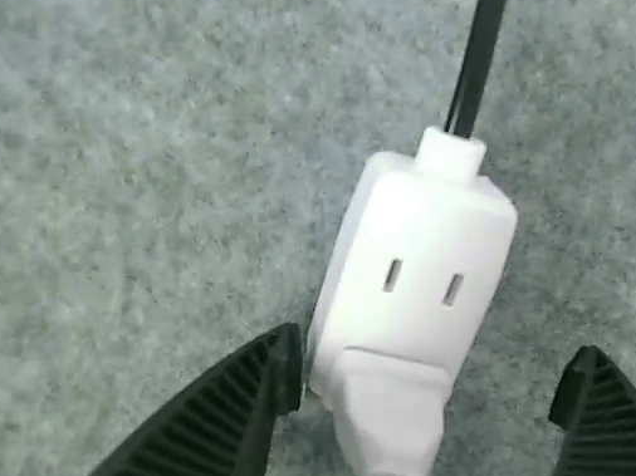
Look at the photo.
What is the depth value of the white plug located at (383, 422) in m? Tell me briefly. Answer: About 0.102 m from the camera.
Which lies at the greater depth: the grey mat located at (93, 140) or the white socket block located at (421, 246)? Answer in a sentence. Answer: The grey mat is more distant.
How far apart are the grey mat located at (93, 140) and the white socket block located at (421, 246) in real space, point to point in m? Tell me briefly. Answer: Straight line: 0.076 m.
Find the depth of the spot at (128, 396). Report lengths in m. Tell me briefly. Answer: About 0.127 m from the camera.
Estimate how far from the lens the spot at (533, 34) is. Report lengths in m. Tell me briefly. Answer: Approximately 0.148 m.
How big is the depth gap between the spot at (557, 15) and the spot at (297, 358) in m? Tell me briefly. Answer: Roughly 0.032 m.
Let me check the distance from the white plug located at (383, 422) to the spot at (533, 34). Report lengths in m. Answer in a sentence. Answer: The distance is about 0.109 m.
